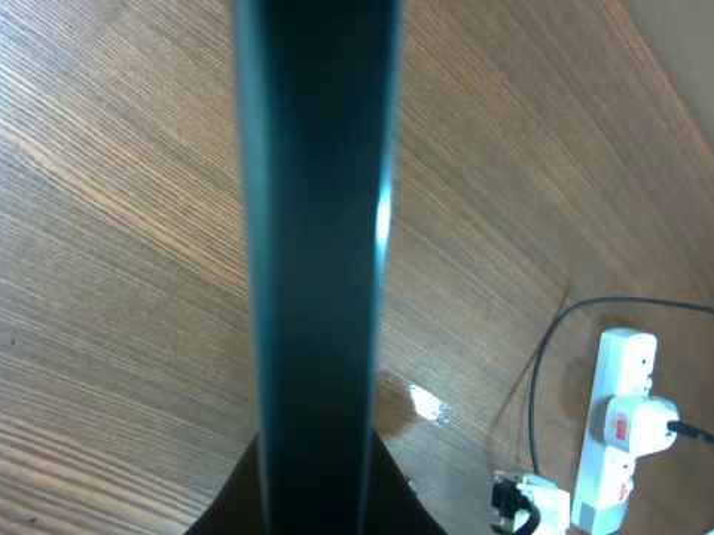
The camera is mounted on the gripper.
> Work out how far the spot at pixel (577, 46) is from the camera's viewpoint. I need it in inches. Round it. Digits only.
16
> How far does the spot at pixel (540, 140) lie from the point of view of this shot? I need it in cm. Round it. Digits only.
41
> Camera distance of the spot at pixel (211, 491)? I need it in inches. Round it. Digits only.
12
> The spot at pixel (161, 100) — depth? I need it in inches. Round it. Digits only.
10
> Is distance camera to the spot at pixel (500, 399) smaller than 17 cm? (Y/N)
N.
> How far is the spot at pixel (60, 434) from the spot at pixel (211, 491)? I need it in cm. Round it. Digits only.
10
